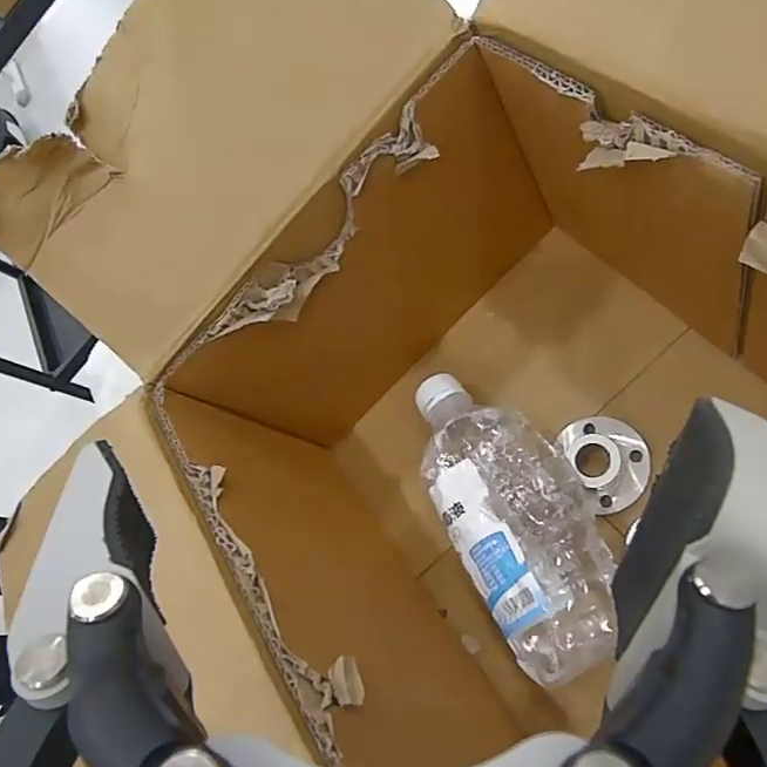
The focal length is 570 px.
Looking at this photo, what's the depth of the bottle near (510, 500)? -> Approx. 30.1 cm.
Planning a pinch grasp on the bottle near (510, 500): how wide is it? -> Approx. 7.4 cm.
Along its longest axis, how long is the bottle near (510, 500)? -> Approx. 17.4 cm.
